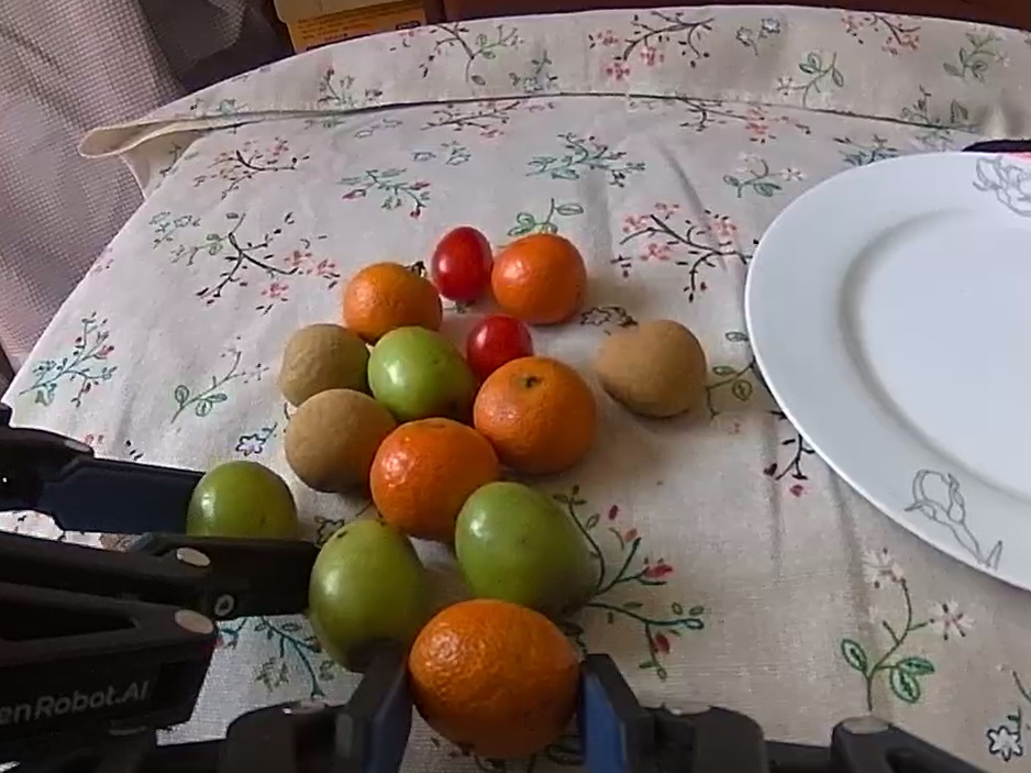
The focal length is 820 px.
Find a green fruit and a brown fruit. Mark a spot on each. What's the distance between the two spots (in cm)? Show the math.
Green fruit: at (522, 551), depth: about 17.2 cm
Brown fruit: at (651, 367), depth: about 20.7 cm
Offset across the image: about 5.6 cm
Depth offset = 20.7 - 17.2 = 3.5 cm
Straight-line distance = sqrt(offset across the image^2 + depth offset^2) = sqrt(5.6^2 + 3.5^2) = 6.6 cm
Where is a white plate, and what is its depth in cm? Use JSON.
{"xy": [1023, 362], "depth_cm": 20.9}
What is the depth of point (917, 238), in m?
0.251
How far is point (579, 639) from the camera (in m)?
0.184
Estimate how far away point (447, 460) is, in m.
0.194
